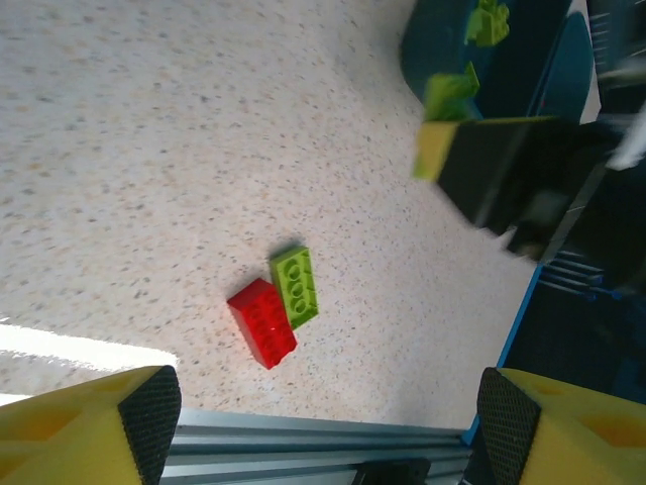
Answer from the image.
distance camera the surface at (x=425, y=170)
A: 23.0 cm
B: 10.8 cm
A
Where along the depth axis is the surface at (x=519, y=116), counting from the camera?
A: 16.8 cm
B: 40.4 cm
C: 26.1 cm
B
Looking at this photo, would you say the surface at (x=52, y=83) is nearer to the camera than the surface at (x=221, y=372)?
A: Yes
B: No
A
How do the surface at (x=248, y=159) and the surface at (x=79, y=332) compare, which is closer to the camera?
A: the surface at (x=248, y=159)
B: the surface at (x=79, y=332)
B
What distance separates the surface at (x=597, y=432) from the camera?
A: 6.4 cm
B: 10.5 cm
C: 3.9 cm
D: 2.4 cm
A
